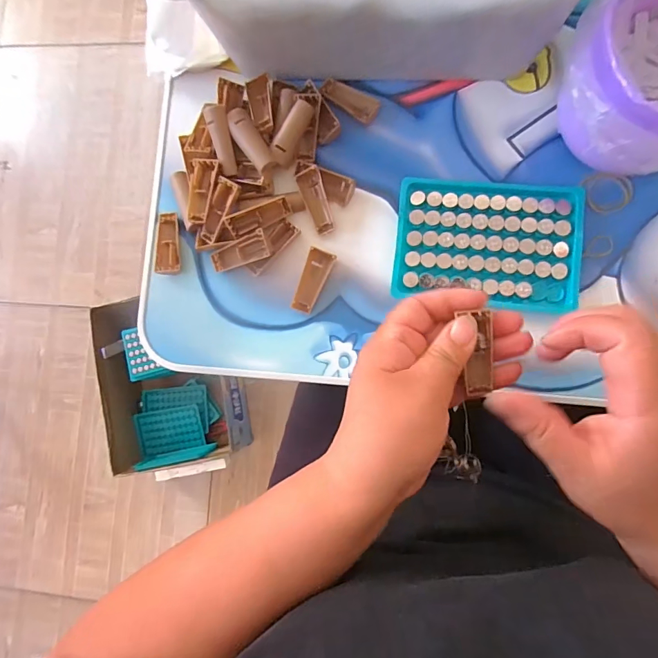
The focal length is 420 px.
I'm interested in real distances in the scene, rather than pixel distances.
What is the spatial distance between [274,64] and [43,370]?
0.862m

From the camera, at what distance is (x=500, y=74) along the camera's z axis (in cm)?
33.1

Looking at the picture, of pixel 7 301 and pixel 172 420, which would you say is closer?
pixel 172 420

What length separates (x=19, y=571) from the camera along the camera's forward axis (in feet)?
2.845

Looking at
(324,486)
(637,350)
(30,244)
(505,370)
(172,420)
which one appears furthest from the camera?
(30,244)

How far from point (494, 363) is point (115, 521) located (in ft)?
2.978

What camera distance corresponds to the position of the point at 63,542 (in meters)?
0.883

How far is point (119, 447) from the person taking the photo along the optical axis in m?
0.754

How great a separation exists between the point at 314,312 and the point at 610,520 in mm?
219

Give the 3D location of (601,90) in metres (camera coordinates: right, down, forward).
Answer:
(0.158, -0.138, 0.245)

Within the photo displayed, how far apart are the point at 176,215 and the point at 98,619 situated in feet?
0.921

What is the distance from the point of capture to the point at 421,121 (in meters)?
0.335

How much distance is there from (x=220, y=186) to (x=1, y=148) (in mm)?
1003

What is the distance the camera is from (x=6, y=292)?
958 millimetres

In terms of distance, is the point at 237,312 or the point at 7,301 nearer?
the point at 237,312

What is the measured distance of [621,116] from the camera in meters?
0.242

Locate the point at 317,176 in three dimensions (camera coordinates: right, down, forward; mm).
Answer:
(-9, -118, 327)

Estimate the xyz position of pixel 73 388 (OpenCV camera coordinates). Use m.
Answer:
(-0.549, 0.127, 0.909)

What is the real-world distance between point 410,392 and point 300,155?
0.217 m

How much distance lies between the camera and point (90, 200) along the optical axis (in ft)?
3.186

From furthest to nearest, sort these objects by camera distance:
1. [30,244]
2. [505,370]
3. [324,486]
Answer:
[30,244]
[505,370]
[324,486]

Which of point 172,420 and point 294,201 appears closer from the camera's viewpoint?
point 294,201

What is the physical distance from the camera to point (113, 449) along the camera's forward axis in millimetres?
747
